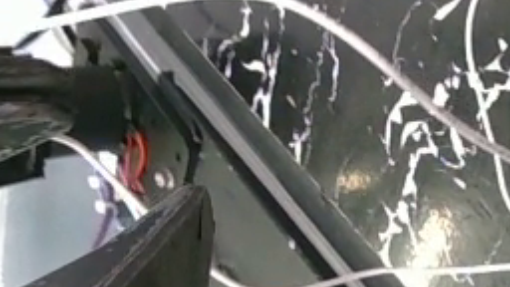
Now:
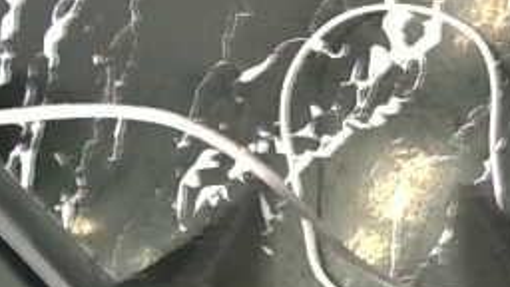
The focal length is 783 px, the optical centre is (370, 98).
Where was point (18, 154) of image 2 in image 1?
[260, 97]
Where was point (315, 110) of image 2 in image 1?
[503, 43]
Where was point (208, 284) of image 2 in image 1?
on the gripper
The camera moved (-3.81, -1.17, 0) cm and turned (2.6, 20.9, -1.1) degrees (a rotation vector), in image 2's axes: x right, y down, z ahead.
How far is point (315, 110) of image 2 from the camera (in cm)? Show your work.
Same point in image 1: (503, 43)
Lens distortion: small
Without the rotation = (503, 43) rotated by (-2.6, -20.9, 1.1) degrees = (215, 79)
Disparity in x = 215 - 315 = -100 px
Pixels from centre = 215 - 370 = -155 px
Depth = (focal length * move right - pixels from centre * move ahead) / disparity = (783 * (-3.81) - (-155) * 0) / (-100) = (-2983.23 - 0) / (-100) = -2983.23 / (-100) = 29.8 cm
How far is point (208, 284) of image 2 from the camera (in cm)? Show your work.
Same point in image 1: it moves with the camera, so can't triangulate
Depth ≈ 9.4 cm
